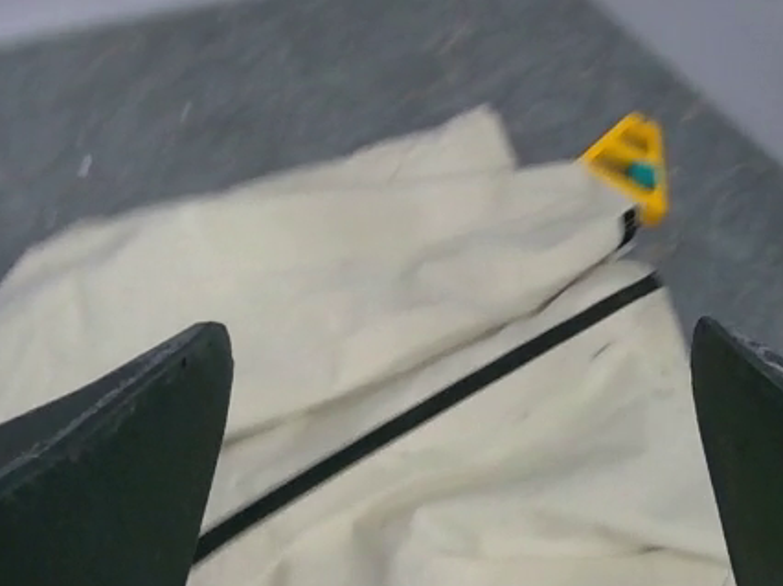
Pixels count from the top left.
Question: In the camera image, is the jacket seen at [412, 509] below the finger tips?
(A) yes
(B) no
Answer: (A) yes

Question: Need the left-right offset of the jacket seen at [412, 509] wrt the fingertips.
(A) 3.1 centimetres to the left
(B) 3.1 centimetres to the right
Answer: (A) 3.1 centimetres to the left

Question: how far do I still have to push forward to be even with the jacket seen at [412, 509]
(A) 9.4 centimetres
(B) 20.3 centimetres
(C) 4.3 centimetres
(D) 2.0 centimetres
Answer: (A) 9.4 centimetres

